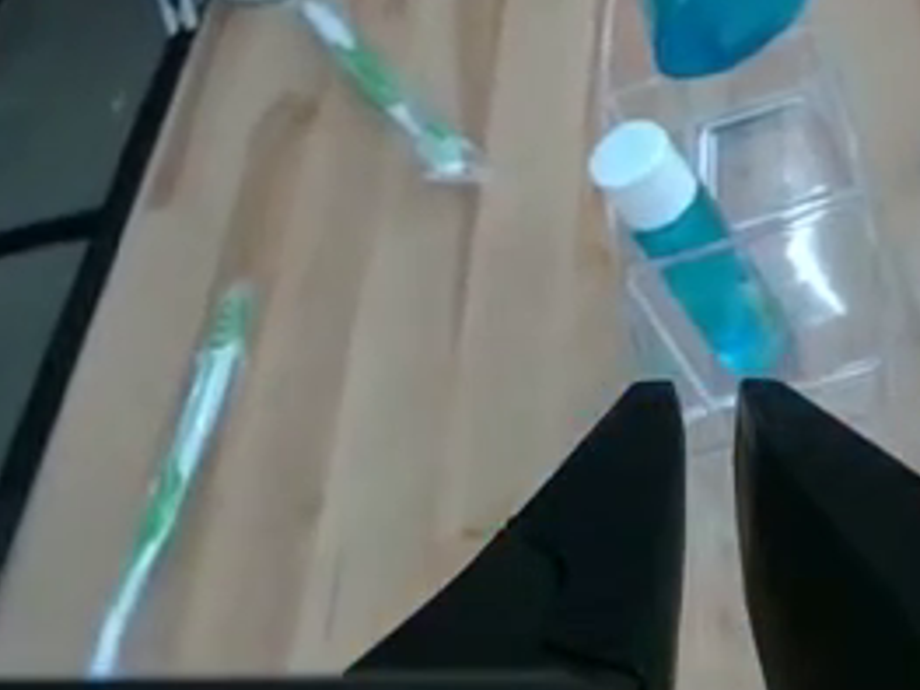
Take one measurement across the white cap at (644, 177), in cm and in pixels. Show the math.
Physical span ≈ 2.9 cm
Edge pixels: (610, 131), (674, 218)
Span in pixels = sqrt((674 - 610)^2 + (218 - 131)^2) = 108 px
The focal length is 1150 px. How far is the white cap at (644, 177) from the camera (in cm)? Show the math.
Depth = focal length * physical span / span in pixels = 1150 * 2.9 / 108 = 30.9 cm
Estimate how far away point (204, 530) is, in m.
0.40
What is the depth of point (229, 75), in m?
0.57
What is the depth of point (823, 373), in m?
0.35
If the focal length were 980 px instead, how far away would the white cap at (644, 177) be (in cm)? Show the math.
Depth = focal length * physical span / span in pixels = 980 * 2.9 / 108 = 26.3 cm
